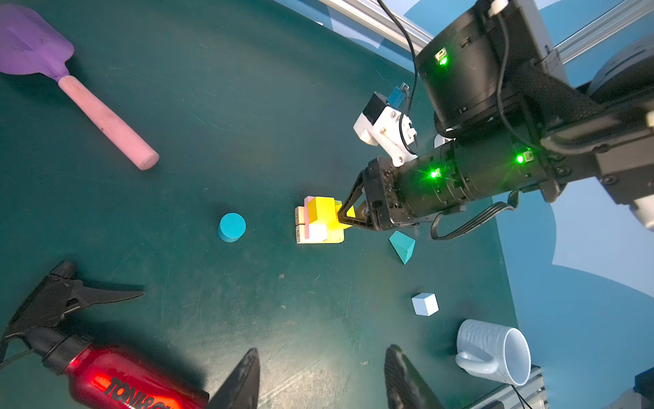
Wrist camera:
Which side of the pale-blue cube at pixel (x=424, y=303) is its far side from the gripper, right or left, as the camera sees it?
right
If the camera had to face away from the red spray bottle at pixel (x=123, y=382), which way would it rotate, left or right?
right
If the box drawn around the red spray bottle at pixel (x=123, y=382) is expanded until it covers the teal cylinder at pixel (x=232, y=227) too, which vertical edge of the box stays where it was, the left or right one?
left
If a scanner moves across this frame right to left, which of the teal cylinder at pixel (x=232, y=227) or the teal house-shape gets scanned earlier?
the teal house-shape
If someone said the teal house-shape is farther from the camera than the teal cylinder at pixel (x=232, y=227), would they be right or wrong?
right
